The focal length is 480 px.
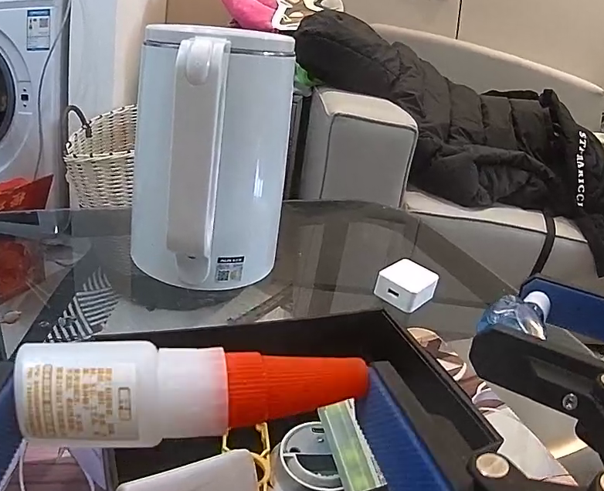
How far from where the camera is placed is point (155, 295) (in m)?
0.390

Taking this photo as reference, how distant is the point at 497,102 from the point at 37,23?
1245 mm

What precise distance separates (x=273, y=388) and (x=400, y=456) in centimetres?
3.2

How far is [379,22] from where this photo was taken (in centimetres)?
150.2

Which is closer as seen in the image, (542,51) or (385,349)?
(385,349)

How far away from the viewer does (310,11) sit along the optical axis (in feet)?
4.224

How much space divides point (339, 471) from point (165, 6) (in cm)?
159.3

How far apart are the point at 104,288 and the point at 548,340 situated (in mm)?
350

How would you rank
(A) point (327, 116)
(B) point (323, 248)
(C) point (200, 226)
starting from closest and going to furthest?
(C) point (200, 226), (B) point (323, 248), (A) point (327, 116)

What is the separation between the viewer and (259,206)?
1.348ft

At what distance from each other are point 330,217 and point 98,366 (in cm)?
53.4

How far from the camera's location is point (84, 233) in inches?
18.16

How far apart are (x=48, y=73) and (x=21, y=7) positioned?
7.59 inches

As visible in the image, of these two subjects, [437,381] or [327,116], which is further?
[327,116]

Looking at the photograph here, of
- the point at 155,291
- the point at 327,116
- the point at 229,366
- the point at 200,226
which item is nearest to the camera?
the point at 229,366

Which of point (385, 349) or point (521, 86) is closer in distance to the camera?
point (385, 349)

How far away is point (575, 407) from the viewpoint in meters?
0.117

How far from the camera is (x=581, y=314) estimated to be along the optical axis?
0.579ft

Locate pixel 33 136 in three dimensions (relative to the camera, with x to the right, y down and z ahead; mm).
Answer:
(-686, -289, 1068)

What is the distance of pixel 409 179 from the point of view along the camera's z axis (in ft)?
3.531

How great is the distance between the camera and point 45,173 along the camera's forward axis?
1106 mm

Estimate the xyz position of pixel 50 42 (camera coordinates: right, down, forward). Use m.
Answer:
(-0.597, -0.510, 0.972)

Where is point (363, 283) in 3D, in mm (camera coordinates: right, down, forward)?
(62, 37, 473)
